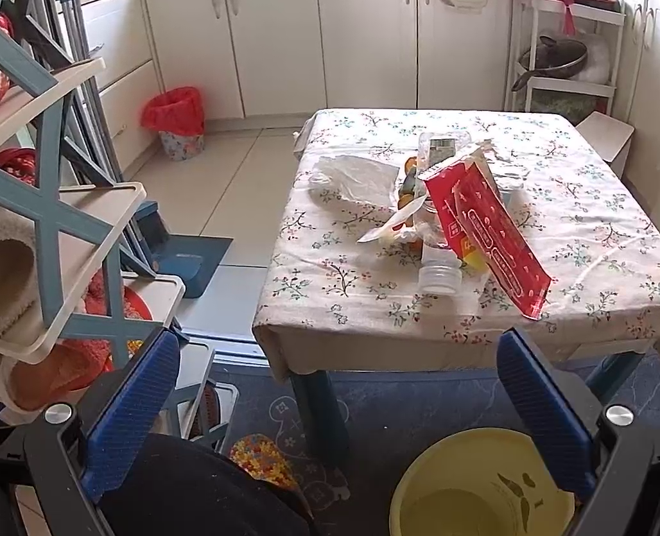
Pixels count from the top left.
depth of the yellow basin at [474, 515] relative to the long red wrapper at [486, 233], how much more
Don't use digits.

One hundred eighty-two millimetres

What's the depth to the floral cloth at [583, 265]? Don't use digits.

Three hundred seventy-eight millimetres

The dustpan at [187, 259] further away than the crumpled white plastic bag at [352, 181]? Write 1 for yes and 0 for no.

1

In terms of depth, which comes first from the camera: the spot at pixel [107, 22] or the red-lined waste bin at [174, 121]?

The spot at pixel [107, 22]

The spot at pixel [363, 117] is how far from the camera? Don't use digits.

Six hundred eighty-two millimetres

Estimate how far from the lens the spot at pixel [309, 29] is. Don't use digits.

One thousand three hundred seven millimetres

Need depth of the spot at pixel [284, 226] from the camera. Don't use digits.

Four hundred sixty-eight millimetres

